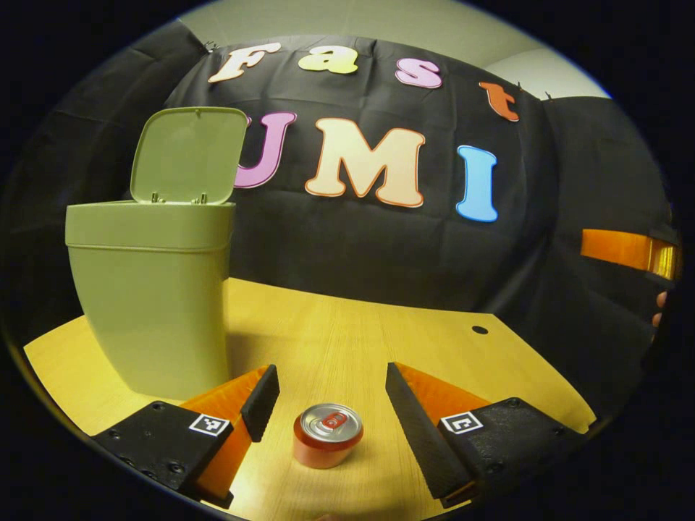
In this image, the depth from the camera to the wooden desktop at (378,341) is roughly 48.0cm.
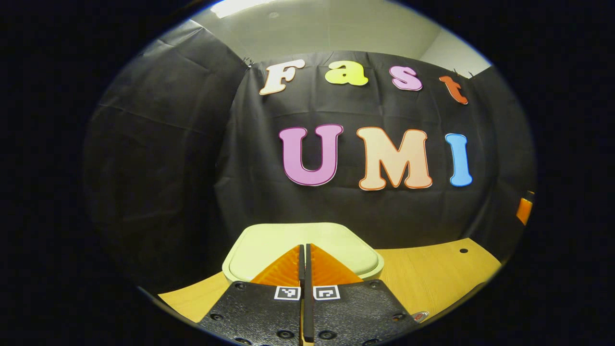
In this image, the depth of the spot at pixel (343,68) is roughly 62.3cm.
